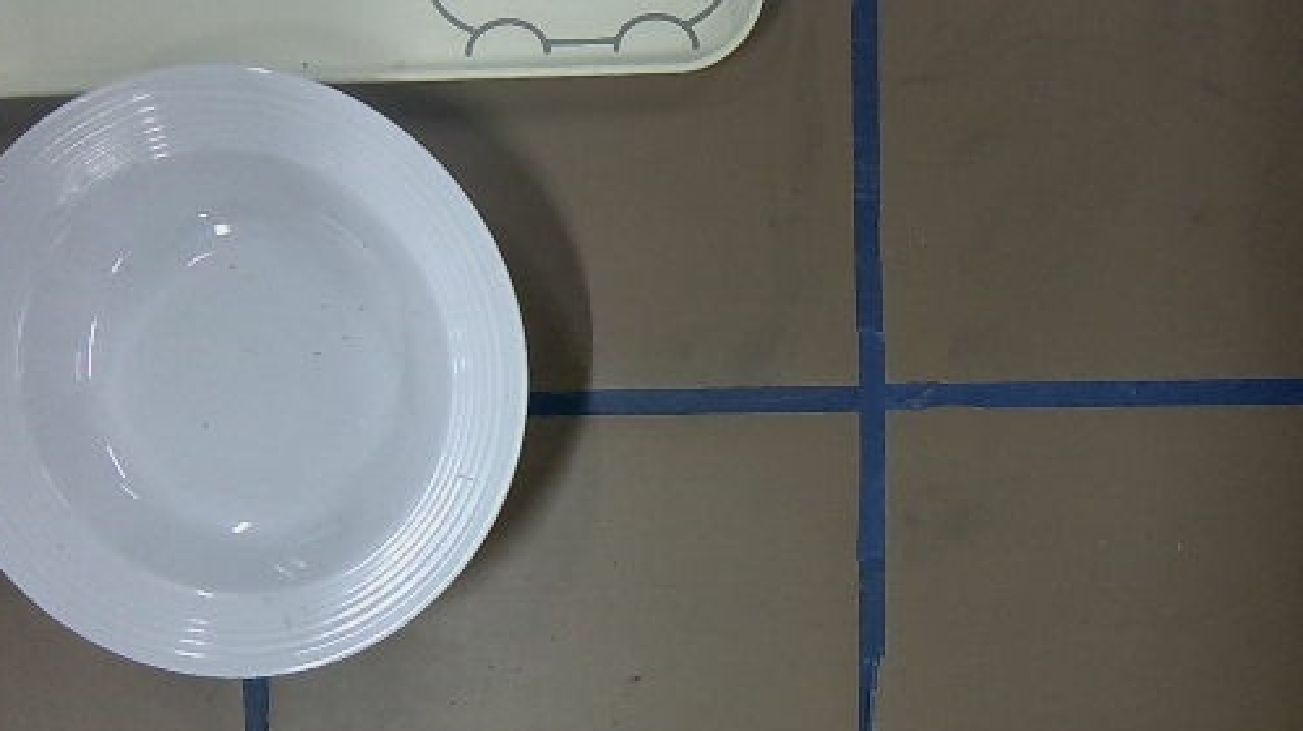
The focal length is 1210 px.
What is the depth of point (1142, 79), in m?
0.457
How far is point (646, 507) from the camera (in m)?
0.476
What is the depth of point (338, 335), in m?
0.467
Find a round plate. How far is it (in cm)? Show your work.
Pixel: (246, 364)
Endpoints: (246, 69), (246, 674)
Apparent size = 674 - 69 = 605 px
True size ~ 22.1 cm
Distance = focal length * true size / apparent size = 1210 * 22.1 / 605 = 44.2 cm
